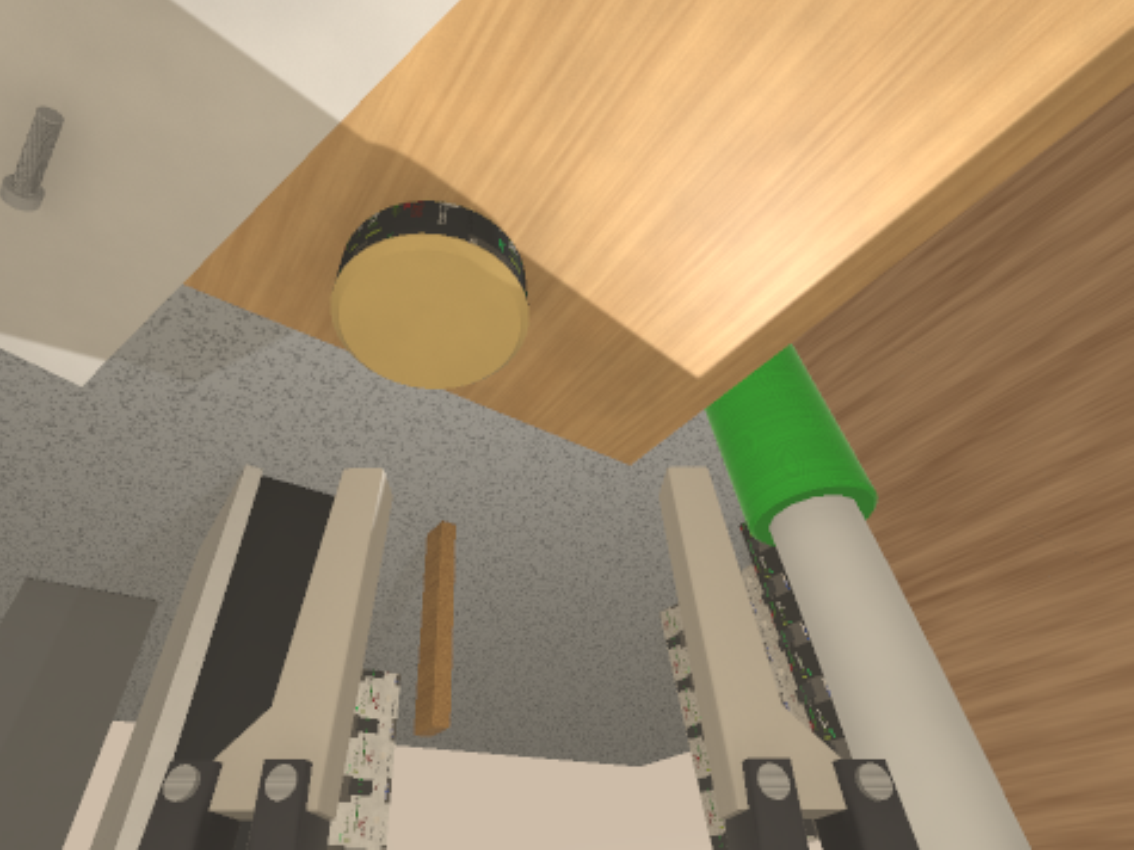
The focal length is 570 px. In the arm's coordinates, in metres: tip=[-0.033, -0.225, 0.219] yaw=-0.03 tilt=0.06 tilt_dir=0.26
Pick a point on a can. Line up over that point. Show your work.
Can: at (430, 294)
Where the gripper would land: (503, 176)
Gap right in the image ≈ -0.032 m
Gap up in the image ≈ -0.032 m
Image right, in the arm's axes = (cos(yaw), sin(yaw)) = (cos(-0.03), sin(-0.03)) = (1.000, -0.030)
Image up, in the arm's axes = (-sin(yaw), cos(yaw)) = (0.030, 1.000)
Move = gap right × image right + gap up × image up = -0.032 × (1.000, -0.030) + (-0.032) × (0.030, 1.000) = (-0.033, -0.031) m
Goal = tip + move = (-0.033, -0.225) + (-0.033, -0.031) = (-0.066, -0.256) m
Distance to move = √((-0.033)² + (-0.031)²) = 0.045 m
Lined up to begin with (within 0.02 m)? 0.045 ≥ 0.02, so no
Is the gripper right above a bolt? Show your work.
Bolt: at (32, 161)
Where the gripper would land: (503, 176)
Gap right in the image ≈ -0.174 m
Gap up in the image ≈ 0.017 m
Image right, in the arm's axes = (cos(yaw), sin(yaw)) = (cos(-0.03), sin(-0.03)) = (1.000, -0.030)
Image up, in the arm's axes = (-sin(yaw), cos(yaw)) = (0.030, 1.000)
Move = gap right × image right + gap up × image up = -0.174 × (1.000, -0.030) + 0.017 × (0.030, 1.000) = (-0.173, 0.022) m
Goal = tip + move = (-0.033, -0.225) + (-0.173, 0.022) = (-0.206, -0.203) m
Distance to move = √((-0.173)² + 0.022²) = 0.174 m
Lined up (within 0.02 m)? 0.174 ≥ 0.02, so no
